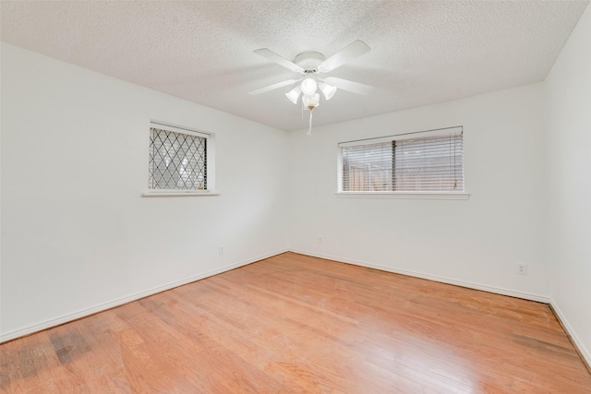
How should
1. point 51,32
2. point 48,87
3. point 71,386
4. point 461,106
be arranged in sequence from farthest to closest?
point 461,106 → point 48,87 → point 51,32 → point 71,386

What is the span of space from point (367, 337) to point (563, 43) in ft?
8.68

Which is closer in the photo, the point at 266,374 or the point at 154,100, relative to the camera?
the point at 266,374

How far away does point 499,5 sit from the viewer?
146cm

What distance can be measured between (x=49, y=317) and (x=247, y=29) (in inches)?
109

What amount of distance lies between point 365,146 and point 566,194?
2.27 meters

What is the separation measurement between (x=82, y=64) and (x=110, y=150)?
2.46 feet

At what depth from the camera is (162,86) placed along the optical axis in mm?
2584

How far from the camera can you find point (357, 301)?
253 cm

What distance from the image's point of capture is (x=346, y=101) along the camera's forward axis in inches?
118

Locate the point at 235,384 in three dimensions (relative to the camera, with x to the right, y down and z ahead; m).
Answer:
(-0.35, 1.10, 1.44)

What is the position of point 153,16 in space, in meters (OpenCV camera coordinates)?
(-0.90, -1.15, 1.55)

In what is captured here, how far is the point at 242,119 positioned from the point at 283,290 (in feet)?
8.15

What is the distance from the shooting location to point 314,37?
5.70 feet

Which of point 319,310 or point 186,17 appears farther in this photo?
point 319,310

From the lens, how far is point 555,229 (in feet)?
7.28

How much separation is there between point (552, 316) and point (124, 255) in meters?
4.07

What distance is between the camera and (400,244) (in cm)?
337

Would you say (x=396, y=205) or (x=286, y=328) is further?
(x=396, y=205)

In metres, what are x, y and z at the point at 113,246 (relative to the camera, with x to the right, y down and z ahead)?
(-1.78, 0.49, 2.39)

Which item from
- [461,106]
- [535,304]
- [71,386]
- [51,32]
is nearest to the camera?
[71,386]

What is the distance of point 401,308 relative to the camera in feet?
7.77

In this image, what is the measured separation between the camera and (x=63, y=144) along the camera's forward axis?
6.84 feet
